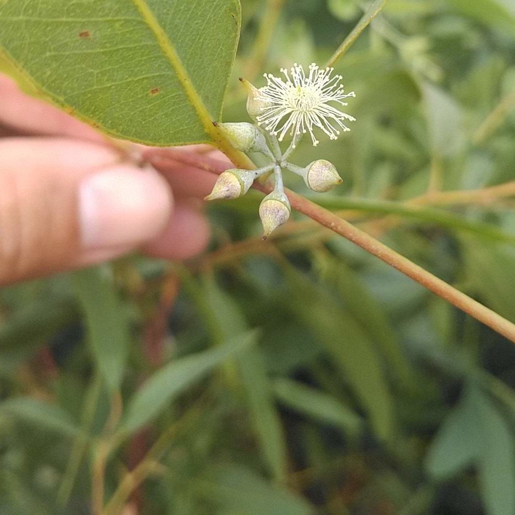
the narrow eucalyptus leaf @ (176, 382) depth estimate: 16 inches
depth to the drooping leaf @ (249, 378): 17 inches
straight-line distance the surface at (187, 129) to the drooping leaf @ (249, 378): 8 inches
